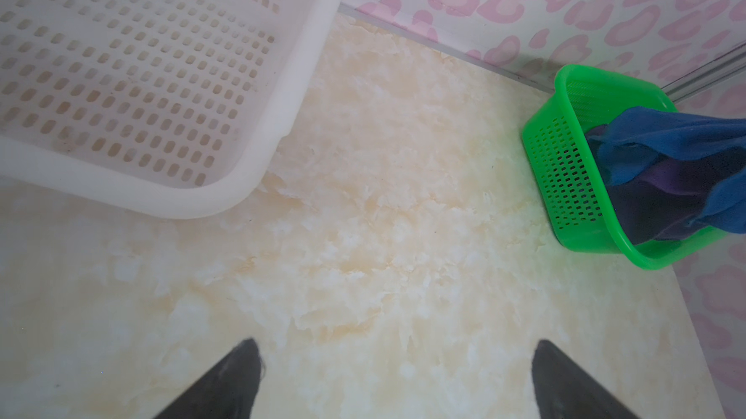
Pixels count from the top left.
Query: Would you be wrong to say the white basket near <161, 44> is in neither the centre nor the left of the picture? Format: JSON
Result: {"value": "yes"}
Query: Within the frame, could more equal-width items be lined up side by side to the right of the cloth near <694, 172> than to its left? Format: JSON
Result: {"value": "no"}
